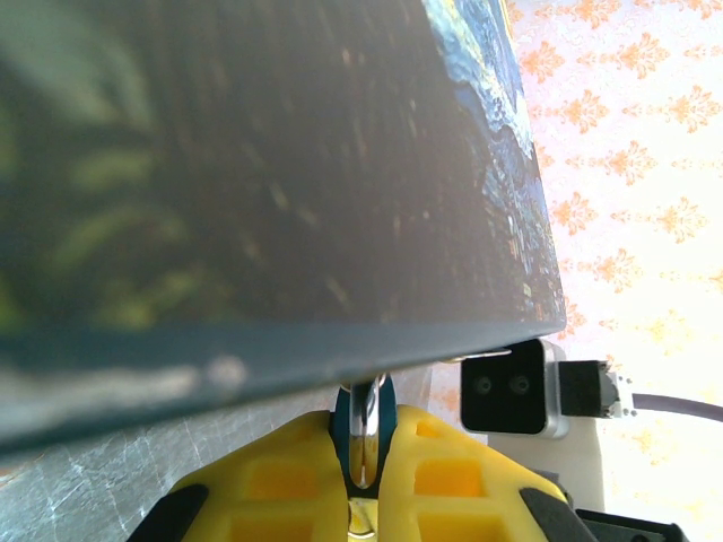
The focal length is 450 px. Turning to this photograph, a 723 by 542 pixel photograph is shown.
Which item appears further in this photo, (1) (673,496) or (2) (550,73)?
(2) (550,73)

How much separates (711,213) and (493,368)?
0.526m

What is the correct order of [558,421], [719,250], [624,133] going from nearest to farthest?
1. [558,421]
2. [719,250]
3. [624,133]

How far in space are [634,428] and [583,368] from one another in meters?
0.491

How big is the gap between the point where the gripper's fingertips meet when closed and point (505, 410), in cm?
12.0

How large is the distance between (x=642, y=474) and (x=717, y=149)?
420 millimetres

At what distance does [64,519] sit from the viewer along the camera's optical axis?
0.126m

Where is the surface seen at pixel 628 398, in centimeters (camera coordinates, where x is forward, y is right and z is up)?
(19.2, 11.9, -5.5)

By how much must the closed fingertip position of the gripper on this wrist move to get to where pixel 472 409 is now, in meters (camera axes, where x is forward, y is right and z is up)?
(0.108, 0.052, -0.028)

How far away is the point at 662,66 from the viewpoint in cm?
57.2

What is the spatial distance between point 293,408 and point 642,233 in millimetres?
538

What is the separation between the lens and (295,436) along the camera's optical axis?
0.079 m

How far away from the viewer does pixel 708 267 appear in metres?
0.546

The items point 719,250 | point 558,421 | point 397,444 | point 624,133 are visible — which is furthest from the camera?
point 624,133

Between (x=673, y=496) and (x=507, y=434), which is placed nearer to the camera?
(x=507, y=434)

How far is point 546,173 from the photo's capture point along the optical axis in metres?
0.621

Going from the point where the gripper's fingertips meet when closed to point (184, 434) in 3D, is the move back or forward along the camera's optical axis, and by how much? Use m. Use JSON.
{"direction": "forward", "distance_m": 0.074}

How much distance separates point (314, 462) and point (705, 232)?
65.5 cm

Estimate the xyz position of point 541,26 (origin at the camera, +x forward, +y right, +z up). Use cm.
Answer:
(63.0, 26.6, 35.1)

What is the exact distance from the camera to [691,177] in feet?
1.824

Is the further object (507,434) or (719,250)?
(719,250)

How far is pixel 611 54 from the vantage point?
0.595 metres

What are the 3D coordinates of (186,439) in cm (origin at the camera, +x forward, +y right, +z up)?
(17.0, -6.5, -6.4)

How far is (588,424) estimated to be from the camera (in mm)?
184

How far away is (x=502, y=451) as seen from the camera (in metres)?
0.198

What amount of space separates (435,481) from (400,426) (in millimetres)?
13

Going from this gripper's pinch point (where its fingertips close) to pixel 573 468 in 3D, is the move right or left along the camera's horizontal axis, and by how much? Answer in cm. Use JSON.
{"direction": "right", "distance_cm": 8.9}
